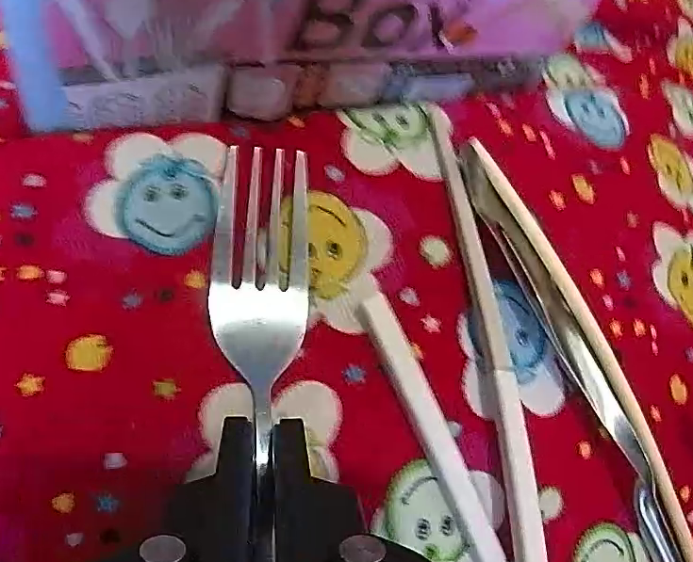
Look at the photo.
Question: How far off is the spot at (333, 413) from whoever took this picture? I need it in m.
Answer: 0.134

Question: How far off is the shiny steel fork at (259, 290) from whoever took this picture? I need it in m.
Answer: 0.140

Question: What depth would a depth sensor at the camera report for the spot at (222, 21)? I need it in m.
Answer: 0.126

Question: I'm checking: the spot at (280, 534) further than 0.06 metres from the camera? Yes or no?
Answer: Yes

